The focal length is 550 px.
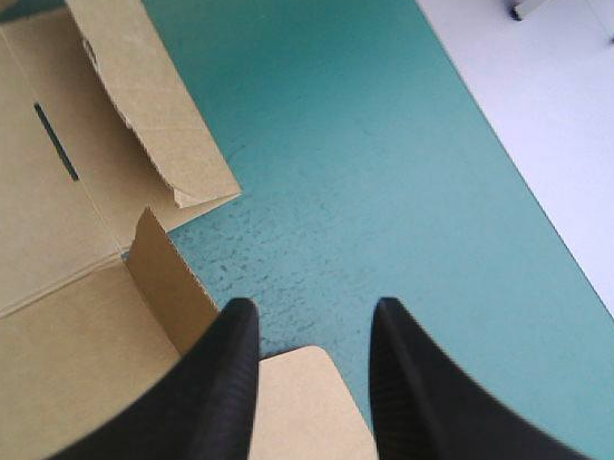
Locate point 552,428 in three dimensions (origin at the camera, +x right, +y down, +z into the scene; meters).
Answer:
(0.219, 0.176, 0.510)

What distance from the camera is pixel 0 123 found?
0.363m

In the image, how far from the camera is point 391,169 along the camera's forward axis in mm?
495

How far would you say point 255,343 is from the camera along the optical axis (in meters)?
0.115

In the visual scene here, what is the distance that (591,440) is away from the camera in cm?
52.5

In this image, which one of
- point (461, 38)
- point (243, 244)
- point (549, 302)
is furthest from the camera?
point (461, 38)

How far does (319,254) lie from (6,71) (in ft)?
0.854

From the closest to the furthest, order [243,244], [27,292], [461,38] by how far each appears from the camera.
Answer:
[27,292], [243,244], [461,38]

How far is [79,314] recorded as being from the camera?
0.365 m

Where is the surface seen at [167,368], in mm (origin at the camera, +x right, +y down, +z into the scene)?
(-94, 93, 382)

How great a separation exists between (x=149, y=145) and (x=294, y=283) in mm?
155

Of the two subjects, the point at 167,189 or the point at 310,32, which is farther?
the point at 310,32

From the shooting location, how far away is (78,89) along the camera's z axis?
0.390 meters

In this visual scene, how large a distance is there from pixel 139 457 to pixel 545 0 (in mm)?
1468

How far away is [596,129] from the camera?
1.295 metres

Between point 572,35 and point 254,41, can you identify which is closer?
point 254,41

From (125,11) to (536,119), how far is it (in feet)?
3.464

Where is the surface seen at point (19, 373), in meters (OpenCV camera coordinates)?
(-0.175, 0.087, 0.346)

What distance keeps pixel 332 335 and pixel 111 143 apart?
0.724ft

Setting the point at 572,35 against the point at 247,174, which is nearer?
the point at 247,174

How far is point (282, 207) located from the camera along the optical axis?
0.441 meters

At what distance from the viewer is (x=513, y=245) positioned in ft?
1.758
